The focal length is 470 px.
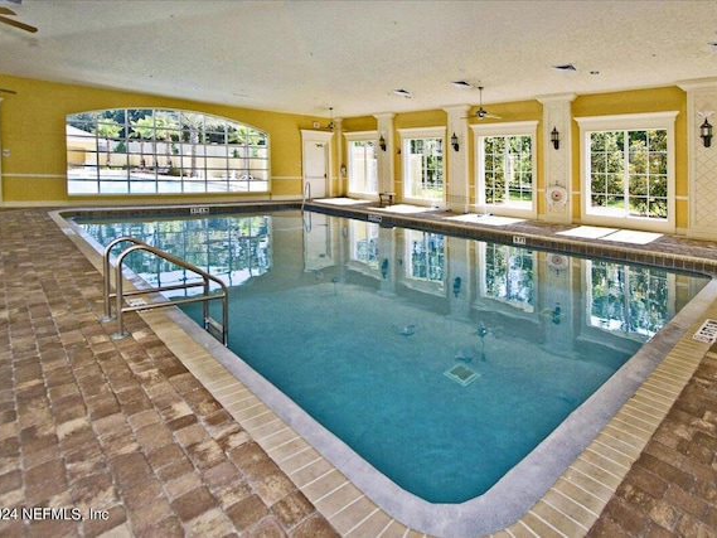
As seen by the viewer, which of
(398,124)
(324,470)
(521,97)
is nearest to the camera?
(324,470)

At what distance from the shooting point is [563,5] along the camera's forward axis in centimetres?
525

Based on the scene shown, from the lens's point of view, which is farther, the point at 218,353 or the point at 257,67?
the point at 257,67

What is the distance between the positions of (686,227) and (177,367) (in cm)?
983

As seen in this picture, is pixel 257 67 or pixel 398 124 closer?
pixel 257 67

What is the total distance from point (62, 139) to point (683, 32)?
13183 millimetres

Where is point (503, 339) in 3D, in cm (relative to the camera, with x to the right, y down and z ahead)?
(142, 69, 458)

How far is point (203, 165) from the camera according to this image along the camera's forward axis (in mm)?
15066

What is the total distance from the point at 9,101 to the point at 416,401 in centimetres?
1260

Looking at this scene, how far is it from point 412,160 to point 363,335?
1101 centimetres

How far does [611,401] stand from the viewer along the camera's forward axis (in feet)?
9.27

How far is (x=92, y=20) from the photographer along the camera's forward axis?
21.6ft

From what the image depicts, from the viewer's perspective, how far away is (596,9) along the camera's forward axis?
17.5 ft

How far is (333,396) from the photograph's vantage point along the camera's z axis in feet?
11.6

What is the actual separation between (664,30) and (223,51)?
21.4 ft

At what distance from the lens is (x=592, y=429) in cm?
252

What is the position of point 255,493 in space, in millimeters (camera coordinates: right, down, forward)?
(-401, 873, 1851)

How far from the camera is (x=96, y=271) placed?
5523 mm

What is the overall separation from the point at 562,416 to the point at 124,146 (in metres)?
13.7

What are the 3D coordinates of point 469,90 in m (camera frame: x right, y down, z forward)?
(2.45, -3.95, 10.34)

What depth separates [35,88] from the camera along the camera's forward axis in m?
11.6

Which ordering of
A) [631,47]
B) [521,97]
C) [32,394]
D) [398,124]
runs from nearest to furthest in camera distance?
[32,394] → [631,47] → [521,97] → [398,124]

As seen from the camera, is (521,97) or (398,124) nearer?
(521,97)
